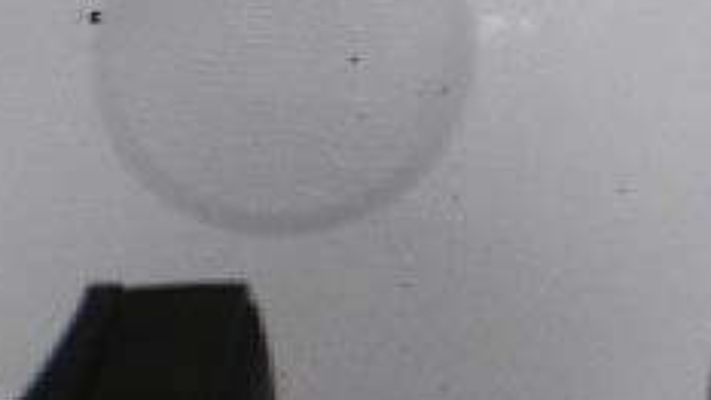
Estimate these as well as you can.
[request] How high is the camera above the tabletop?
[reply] Approx. 34.3 centimetres.
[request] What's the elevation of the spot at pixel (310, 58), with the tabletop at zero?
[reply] Approx. 0.0 centimetres.
